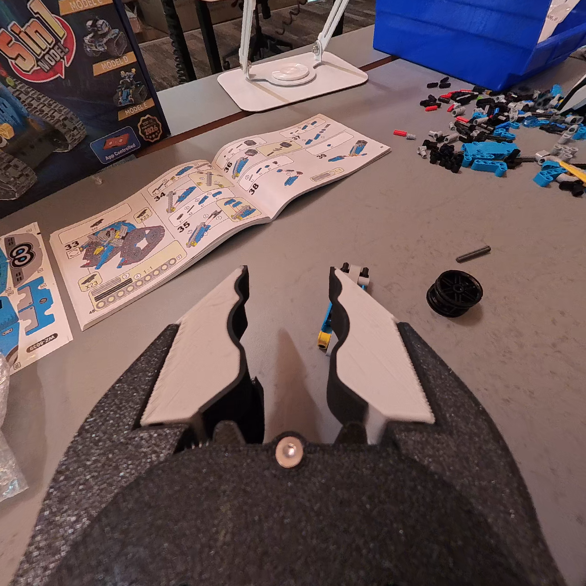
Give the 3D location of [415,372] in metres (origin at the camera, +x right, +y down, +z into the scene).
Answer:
(0.037, 0.024, 0.074)

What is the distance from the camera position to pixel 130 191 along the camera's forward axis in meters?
0.28

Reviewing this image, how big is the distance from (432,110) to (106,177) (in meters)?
0.44

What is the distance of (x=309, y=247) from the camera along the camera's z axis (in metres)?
0.23

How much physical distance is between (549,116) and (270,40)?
258.7cm

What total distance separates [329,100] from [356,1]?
4.43 meters

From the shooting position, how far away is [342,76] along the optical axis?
410 mm

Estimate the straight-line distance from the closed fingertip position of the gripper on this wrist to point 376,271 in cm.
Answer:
9.3

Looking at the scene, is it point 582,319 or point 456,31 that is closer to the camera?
point 582,319

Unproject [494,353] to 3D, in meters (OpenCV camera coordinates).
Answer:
(0.141, 0.042, 0.171)

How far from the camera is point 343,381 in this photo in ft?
0.23

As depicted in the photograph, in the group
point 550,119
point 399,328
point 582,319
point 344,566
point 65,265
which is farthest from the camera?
point 550,119

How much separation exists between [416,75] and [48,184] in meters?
0.55

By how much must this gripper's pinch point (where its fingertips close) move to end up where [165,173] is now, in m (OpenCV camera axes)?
(-0.141, -0.119, 0.121)

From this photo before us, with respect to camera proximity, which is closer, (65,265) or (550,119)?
(65,265)

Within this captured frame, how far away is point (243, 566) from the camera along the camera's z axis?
0.125 ft

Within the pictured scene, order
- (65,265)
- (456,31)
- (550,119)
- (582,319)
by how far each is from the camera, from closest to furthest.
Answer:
1. (582,319)
2. (65,265)
3. (550,119)
4. (456,31)

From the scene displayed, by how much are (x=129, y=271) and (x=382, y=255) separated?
0.23 metres

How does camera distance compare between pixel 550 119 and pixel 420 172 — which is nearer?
pixel 420 172

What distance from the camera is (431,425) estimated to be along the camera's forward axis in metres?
0.06

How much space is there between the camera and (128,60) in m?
0.26

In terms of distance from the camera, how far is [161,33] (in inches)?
107.20

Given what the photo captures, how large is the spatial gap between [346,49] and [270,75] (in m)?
0.20

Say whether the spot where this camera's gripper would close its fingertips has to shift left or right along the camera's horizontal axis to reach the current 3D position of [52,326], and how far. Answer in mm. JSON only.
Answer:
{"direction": "left", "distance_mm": 192}

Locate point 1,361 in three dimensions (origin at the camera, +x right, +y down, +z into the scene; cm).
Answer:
(-18.8, 4.4, 15.9)

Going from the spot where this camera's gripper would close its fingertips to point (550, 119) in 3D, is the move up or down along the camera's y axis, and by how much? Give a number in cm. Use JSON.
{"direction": "up", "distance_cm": 20.5}

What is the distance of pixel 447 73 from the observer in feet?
1.32
